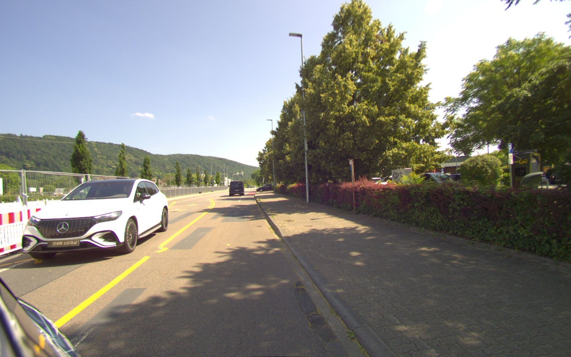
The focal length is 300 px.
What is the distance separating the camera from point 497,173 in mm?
12962

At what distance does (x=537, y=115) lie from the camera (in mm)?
17314

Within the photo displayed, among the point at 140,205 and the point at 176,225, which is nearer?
the point at 140,205

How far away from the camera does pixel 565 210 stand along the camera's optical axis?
416cm

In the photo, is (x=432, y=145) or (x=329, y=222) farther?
(x=432, y=145)

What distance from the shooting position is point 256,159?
60391 mm

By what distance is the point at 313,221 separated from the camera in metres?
10.1

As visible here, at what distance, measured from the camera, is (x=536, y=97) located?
64.8 ft

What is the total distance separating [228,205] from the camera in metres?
21.7

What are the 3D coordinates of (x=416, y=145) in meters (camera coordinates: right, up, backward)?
(6.13, 1.41, -13.47)

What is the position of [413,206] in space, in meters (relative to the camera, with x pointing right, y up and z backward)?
(3.44, -0.73, -7.71)

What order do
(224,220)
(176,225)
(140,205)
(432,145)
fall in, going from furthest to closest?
(432,145), (224,220), (176,225), (140,205)

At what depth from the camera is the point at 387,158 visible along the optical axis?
14.3 metres

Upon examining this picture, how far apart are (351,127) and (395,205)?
24.9 ft

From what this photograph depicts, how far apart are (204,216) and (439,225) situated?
10.2m

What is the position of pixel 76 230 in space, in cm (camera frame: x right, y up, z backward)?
(-406, -102, -589)

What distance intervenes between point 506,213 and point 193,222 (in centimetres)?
1014

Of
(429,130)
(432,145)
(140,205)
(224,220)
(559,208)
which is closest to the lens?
(559,208)

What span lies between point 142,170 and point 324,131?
30.0m

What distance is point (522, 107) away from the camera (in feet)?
60.5

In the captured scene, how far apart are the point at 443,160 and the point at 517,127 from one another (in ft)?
14.6

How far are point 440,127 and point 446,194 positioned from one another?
1188 cm

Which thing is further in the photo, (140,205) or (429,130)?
(429,130)
